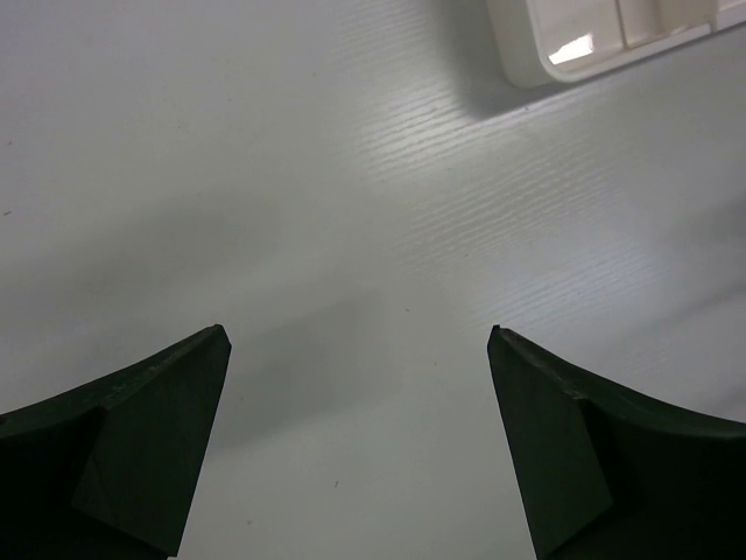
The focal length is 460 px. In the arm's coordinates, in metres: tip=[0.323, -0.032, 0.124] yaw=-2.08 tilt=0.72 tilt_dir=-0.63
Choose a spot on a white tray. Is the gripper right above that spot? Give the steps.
White tray: at (557, 35)
Going straight down, the gripper lands at: (344, 281)
Offset right in the image ~ 0.120 m
Offset up in the image ~ 0.134 m
Image right, in the arm's axes = (cos(yaw), sin(yaw)) = (cos(-2.08), sin(-2.08)) = (-0.487, -0.873)
Image up, in the arm's axes = (-sin(yaw), cos(yaw)) = (0.873, -0.487)
Move = offset right * image right + offset up * image up = 0.120 * (-0.487, -0.873) + 0.134 * (0.873, -0.487) = (0.059, -0.170) m
Goal = tip + move = (0.323, -0.032) + (0.059, -0.170) = (0.382, -0.202) m
Distance to move = sqrt(0.059**2 + (-0.170)**2) = 0.180 m
Lined up (within 0.02 m)? 0.180 >= 0.02, so no
